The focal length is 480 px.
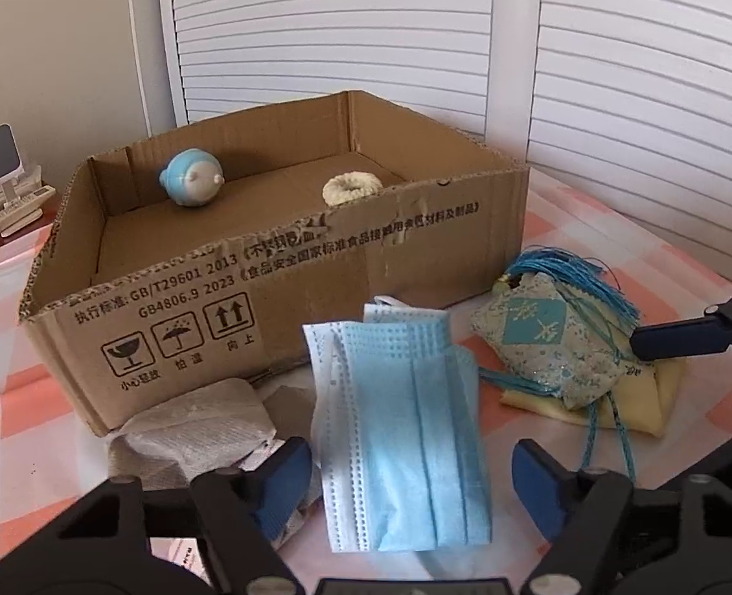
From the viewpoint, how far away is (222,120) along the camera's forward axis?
390 millimetres

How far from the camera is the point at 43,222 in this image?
1.885ft

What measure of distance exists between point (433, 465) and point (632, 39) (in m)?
0.42

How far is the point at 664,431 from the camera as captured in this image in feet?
0.61

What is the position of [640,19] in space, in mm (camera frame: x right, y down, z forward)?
(237, -258, 331)

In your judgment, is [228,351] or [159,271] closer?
[159,271]

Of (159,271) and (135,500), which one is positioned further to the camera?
(159,271)

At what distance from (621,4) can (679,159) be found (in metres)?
0.16

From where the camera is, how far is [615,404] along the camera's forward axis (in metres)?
0.20

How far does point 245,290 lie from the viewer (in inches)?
8.03

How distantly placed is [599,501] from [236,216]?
0.33m

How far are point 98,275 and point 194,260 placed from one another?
0.17 metres

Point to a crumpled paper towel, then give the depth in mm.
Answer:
(198, 436), 172 mm

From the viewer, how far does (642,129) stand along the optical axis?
1.269ft

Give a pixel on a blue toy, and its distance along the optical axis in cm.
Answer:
(192, 180), 34.9 cm

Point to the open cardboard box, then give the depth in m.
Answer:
(289,274), 0.211 m

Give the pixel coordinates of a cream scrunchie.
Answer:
(350, 186)

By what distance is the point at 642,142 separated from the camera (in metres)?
0.39

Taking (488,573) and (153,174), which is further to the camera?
(153,174)

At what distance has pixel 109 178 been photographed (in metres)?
0.37

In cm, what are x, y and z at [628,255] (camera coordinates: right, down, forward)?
(18.2, -3.2, 30.2)

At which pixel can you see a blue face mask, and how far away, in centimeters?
(405, 417), 13.5 centimeters
